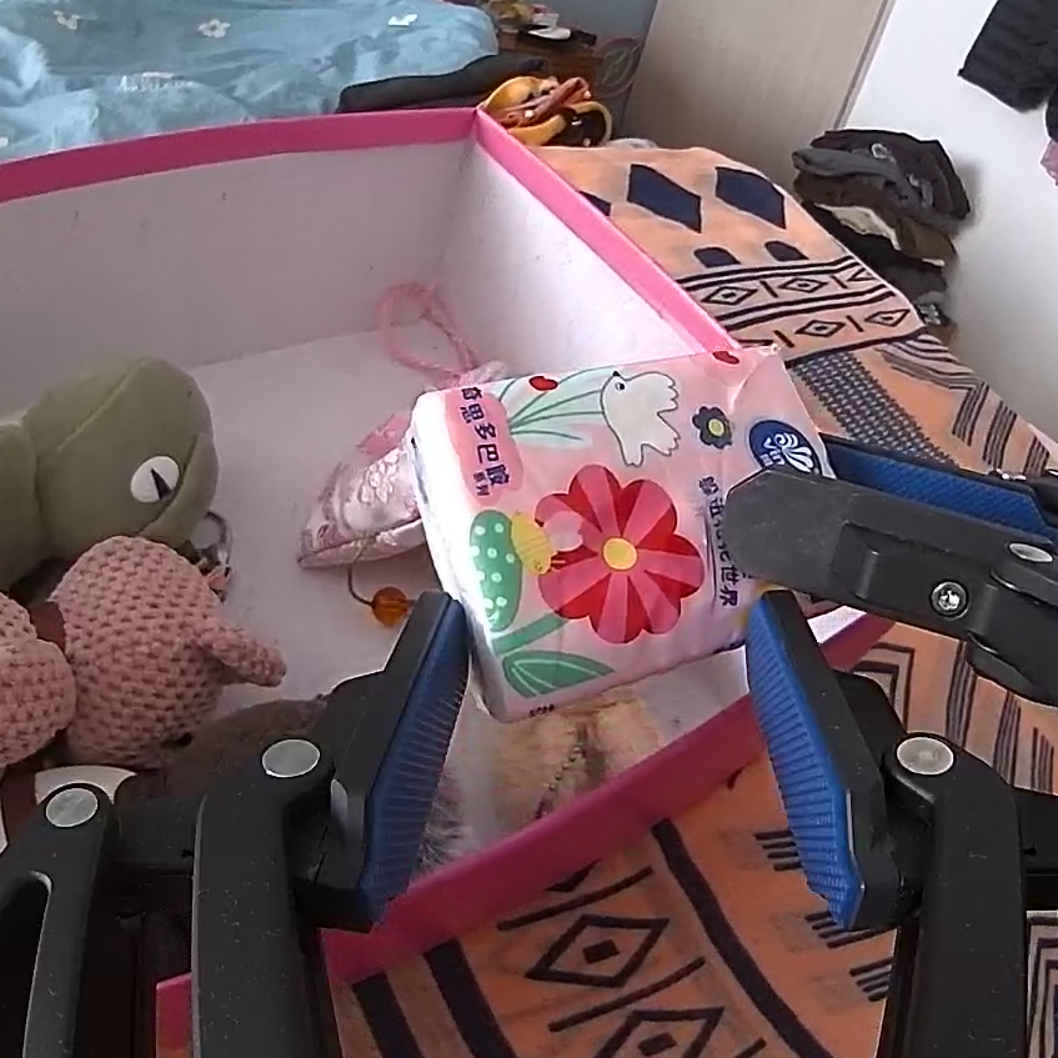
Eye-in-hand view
[request] Suppose one were moved onto the camera's line of sight to the other, both keeping their distances. Which of the green plush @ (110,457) or the pink pouch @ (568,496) would do the blocking?
Options: the green plush | the pink pouch
[reply] the pink pouch
[request] Would light from a torch held at the pink pouch have to travel left or right across the picture to reach the green plush?
Options: right | left
[reply] left
[request] After a quarter turn to the left, which edge would the green plush be closer to, the bottom or top?
Options: top | bottom
[reply] bottom
[request] If this photo were rotated a quarter turn clockwise, which part would the pink knitted toy end up in, top or bottom?
Options: top | bottom
[reply] top
[request] If I poke the pink knitted toy on its right side, will it slide toward the centre of the photo?
Options: yes | no
[reply] no
[request] With a depth crop keeping only points farther than some threshold, which of the green plush or the pink pouch could be kept while the other is removed?
Options: the pink pouch | the green plush
[reply] the green plush
